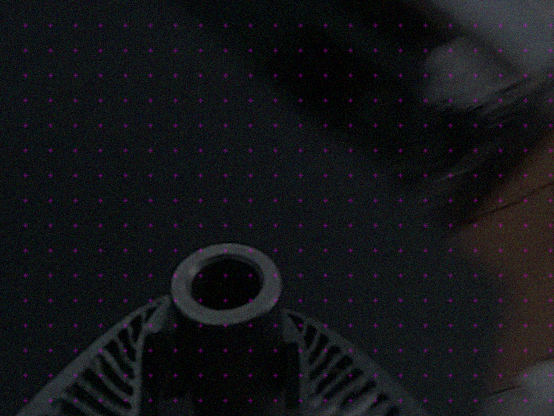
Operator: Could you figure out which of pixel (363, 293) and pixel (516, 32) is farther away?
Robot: Farther: pixel (516, 32)
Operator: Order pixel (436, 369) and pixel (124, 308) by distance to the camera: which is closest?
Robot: Pixel (124, 308) is in front.
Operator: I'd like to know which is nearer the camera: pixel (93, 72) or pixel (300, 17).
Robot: Going with pixel (93, 72).
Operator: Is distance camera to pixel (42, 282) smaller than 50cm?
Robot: yes
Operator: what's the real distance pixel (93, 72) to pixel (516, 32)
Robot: Around 104.6cm.
